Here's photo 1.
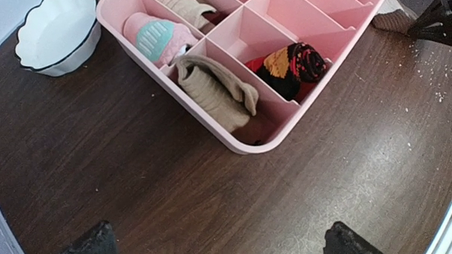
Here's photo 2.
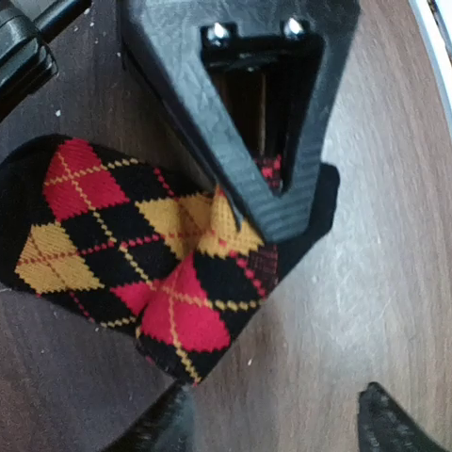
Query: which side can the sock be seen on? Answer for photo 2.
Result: left
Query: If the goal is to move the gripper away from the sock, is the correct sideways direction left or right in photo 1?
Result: left
